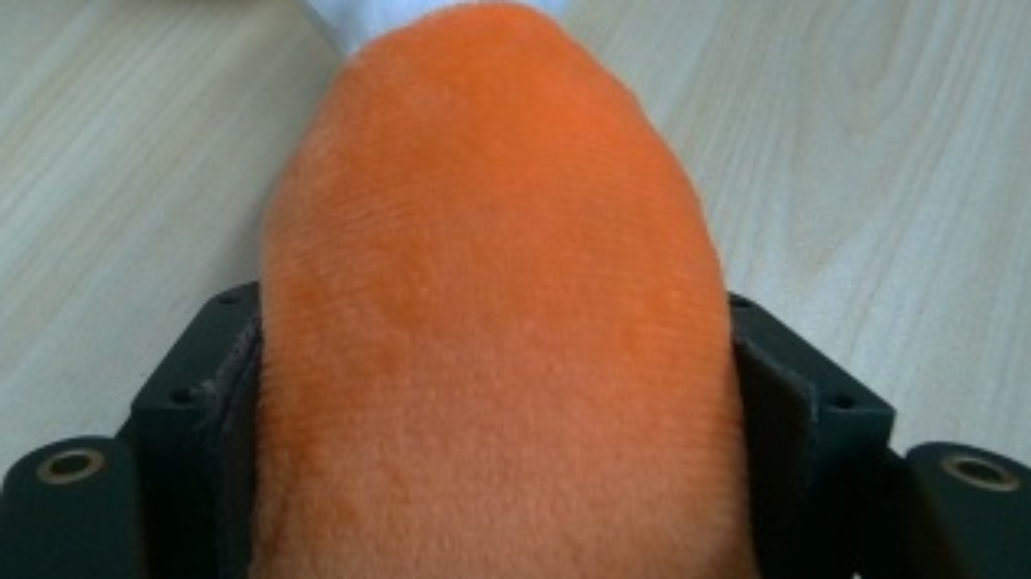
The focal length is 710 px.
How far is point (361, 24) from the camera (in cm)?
9.7
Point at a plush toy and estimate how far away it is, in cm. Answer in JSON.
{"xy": [489, 224], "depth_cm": 7.2}
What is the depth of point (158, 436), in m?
0.067
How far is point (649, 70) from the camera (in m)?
0.158
